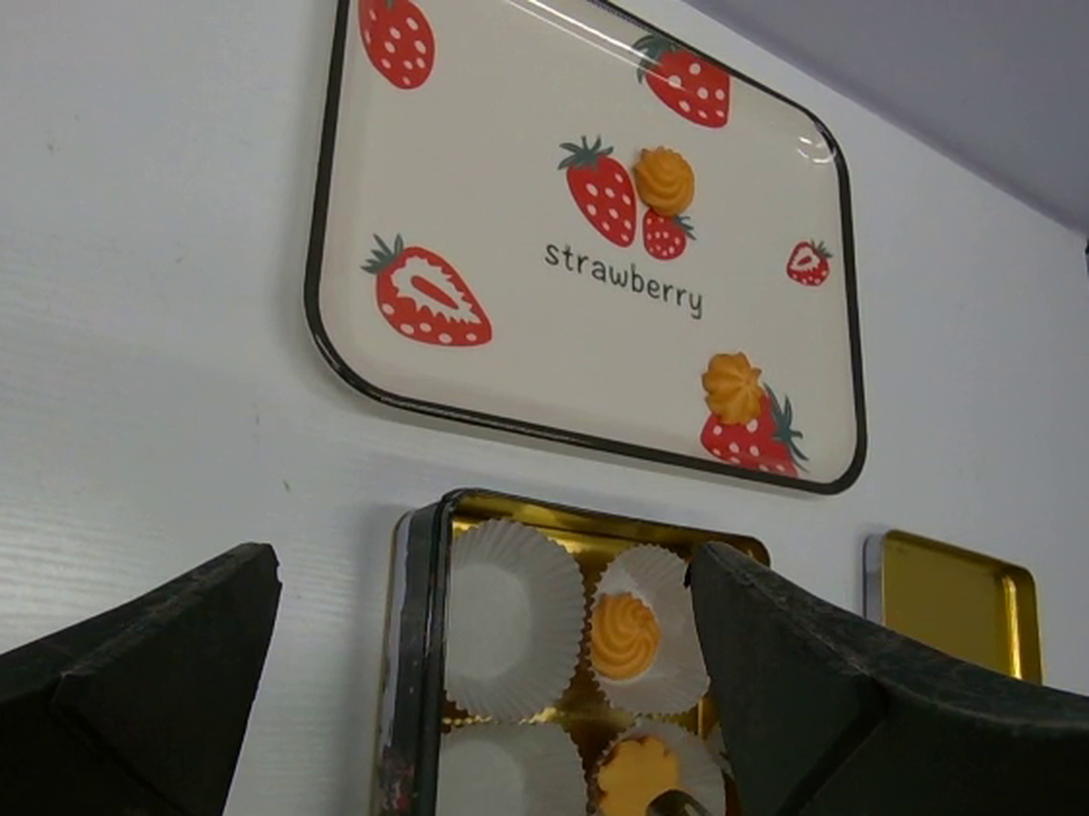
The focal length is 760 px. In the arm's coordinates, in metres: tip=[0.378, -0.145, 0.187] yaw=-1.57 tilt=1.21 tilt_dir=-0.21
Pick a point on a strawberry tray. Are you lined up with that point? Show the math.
Strawberry tray: at (372, 291)
Where the gripper would land if lowered vertically: (281, 619)
Gap right in the image: about 0.026 m
Gap up in the image: about 0.144 m
Image right, in the arm's axes = (cos(yaw), sin(yaw)) = (cos(-1.57), sin(-1.57)) = (0.001, -1.000)
Image up, in the arm's axes = (-sin(yaw), cos(yaw)) = (1.000, 0.001)
Move = gap right * image right + gap up * image up = 0.026 * (0.001, -1.000) + 0.144 * (1.000, 0.001) = (0.144, -0.026) m
New position = tip + move = (0.378, -0.145) + (0.144, -0.026) = (0.522, -0.171) m
Length of the move = sqrt(0.144^2 + (-0.026)^2) = 0.146 m
Lined up (within 0.02 m)? 0.146 >= 0.02, so no
